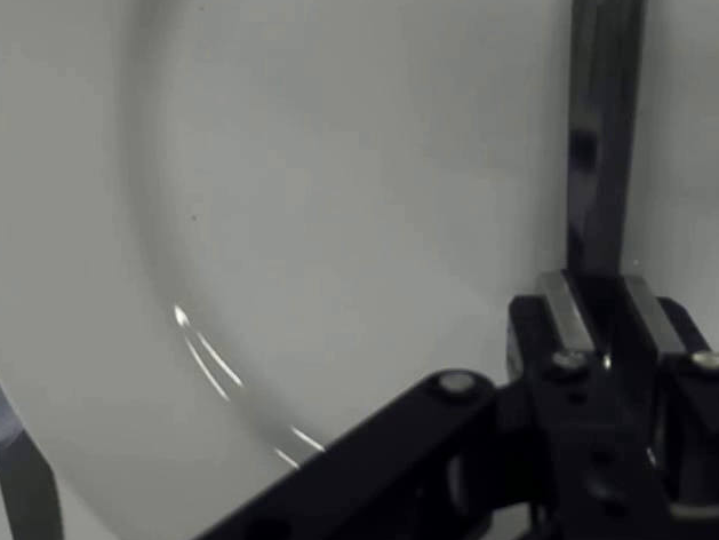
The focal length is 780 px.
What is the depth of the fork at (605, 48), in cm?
15.4
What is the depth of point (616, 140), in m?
0.161
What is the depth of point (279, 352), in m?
0.192
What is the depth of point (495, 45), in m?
0.168
